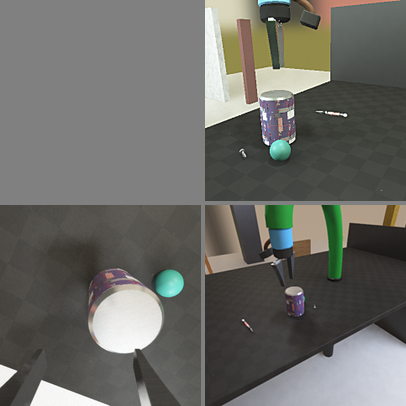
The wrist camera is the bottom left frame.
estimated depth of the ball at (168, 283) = 8.5 inches
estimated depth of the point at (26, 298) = 9.8 inches
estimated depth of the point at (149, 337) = 6.2 inches
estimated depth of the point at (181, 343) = 11.7 inches
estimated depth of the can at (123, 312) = 5.8 inches
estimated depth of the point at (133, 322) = 5.9 inches
